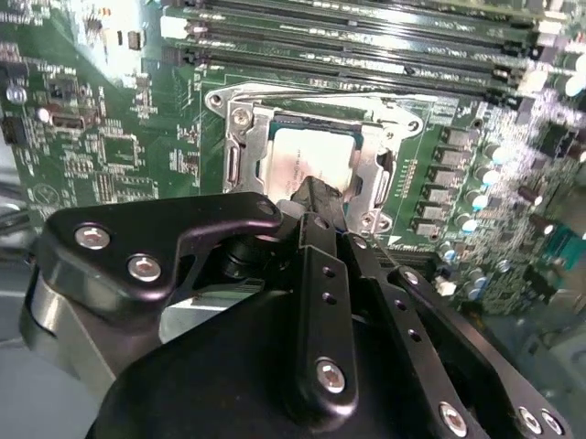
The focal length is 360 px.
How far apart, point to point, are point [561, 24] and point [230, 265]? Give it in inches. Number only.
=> 6.3
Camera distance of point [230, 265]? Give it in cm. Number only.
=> 10.5
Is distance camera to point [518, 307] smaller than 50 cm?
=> Yes
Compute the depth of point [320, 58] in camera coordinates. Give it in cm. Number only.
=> 15.8
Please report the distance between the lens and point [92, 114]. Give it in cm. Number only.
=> 16.5
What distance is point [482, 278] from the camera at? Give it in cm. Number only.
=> 21.8
